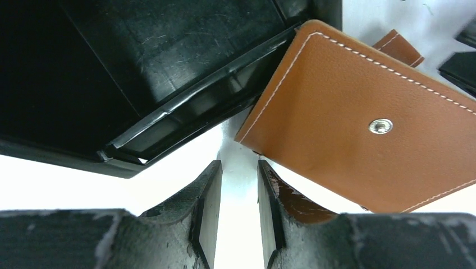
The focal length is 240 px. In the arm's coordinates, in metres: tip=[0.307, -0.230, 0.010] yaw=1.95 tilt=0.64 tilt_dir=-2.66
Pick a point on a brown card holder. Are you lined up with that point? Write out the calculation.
Brown card holder: pixel (341, 87)
Where the gripper would land if it went straight down: (239, 163)
Gap right in the image ≈ 0.045 m
Gap up in the image ≈ 0.050 m
Image right, in the arm's axes = (cos(yaw), sin(yaw)) = (cos(1.95), sin(1.95)) = (-0.370, 0.929)
Image up, in the arm's axes = (-sin(yaw), cos(yaw)) = (-0.929, -0.370)
Move = gap right * image right + gap up * image up = 0.045 * (-0.370, 0.929) + 0.050 * (-0.929, -0.370) = (-0.063, 0.023) m
Goal = tip + move = (0.307, -0.230) + (-0.063, 0.023) = (0.244, -0.207) m
Length of the move = sqrt((-0.063)^2 + 0.023^2) = 0.067 m
Lined up (within 0.02 m)? 0.067 >= 0.02, so no
